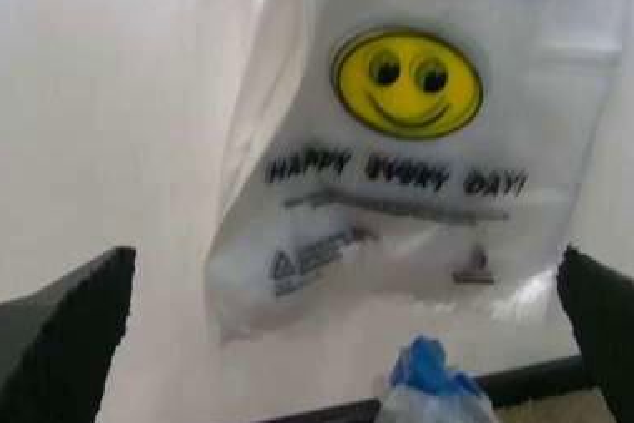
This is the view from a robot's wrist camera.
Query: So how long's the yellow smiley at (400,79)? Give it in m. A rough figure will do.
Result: 0.11
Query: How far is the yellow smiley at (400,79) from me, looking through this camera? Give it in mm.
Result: 405
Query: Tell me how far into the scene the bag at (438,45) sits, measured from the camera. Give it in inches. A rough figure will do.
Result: 15
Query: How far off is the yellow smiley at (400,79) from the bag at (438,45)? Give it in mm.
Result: 32
